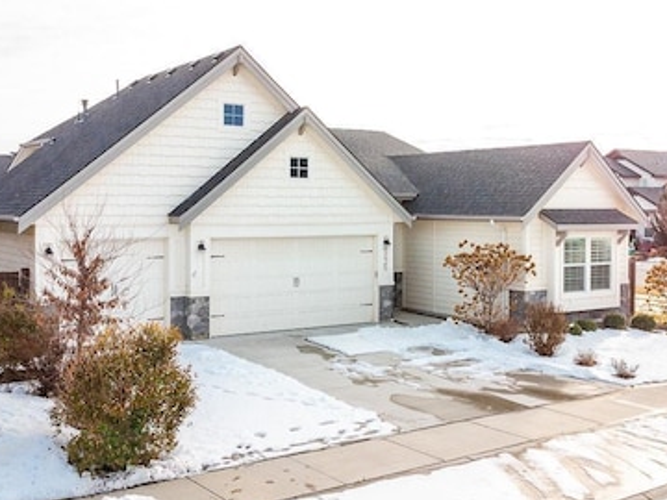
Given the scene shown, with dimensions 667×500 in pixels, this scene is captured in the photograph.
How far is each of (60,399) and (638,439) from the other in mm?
7894

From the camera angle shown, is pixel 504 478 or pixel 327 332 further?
pixel 327 332

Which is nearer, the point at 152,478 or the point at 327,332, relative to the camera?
the point at 152,478

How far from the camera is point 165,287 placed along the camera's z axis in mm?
19333

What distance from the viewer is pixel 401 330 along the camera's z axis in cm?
2021

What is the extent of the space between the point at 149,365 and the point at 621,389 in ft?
28.9

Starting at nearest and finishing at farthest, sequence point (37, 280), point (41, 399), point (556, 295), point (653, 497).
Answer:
point (653, 497), point (41, 399), point (37, 280), point (556, 295)

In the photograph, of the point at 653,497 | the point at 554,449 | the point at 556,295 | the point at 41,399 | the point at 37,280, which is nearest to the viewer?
the point at 653,497

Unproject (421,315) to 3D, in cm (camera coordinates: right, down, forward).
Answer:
(261, 194, 2332)

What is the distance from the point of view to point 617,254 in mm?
22675

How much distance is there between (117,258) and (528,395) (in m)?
9.47

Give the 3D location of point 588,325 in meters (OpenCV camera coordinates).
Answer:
(6.81, 2.01, 20.70)

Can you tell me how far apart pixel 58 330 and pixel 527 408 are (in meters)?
7.60

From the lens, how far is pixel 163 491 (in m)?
9.46

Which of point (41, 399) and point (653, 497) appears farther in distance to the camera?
point (41, 399)

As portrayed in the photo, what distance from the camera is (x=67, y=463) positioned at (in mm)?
9982

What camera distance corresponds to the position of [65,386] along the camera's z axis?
10.4 meters

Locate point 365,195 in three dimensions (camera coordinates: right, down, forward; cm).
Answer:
(91, -150, 2174)

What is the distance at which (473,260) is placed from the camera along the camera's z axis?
1998cm

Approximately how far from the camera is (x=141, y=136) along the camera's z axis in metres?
18.9

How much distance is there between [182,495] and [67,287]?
5058 mm

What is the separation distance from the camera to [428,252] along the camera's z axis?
23682 mm

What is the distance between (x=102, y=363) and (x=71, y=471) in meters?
1.31
